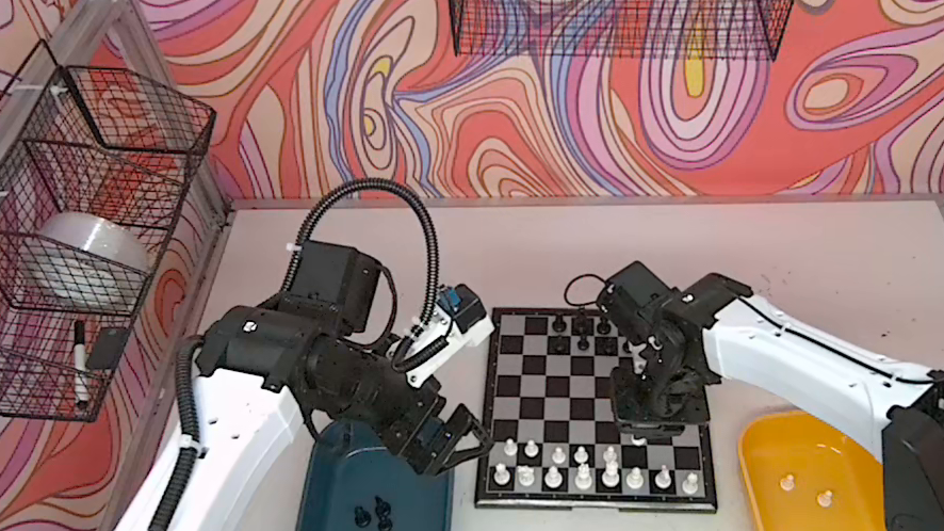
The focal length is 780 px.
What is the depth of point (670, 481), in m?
0.918
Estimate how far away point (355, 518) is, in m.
0.896
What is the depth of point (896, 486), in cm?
52.6
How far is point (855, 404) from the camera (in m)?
0.551
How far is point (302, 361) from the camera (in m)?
0.525
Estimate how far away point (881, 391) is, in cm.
54.4
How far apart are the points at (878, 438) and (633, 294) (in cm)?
27.7
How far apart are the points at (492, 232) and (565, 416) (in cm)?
39.8
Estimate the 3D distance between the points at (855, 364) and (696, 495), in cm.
39.5
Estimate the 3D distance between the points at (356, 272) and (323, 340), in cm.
9.4
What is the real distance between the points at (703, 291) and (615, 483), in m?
0.326
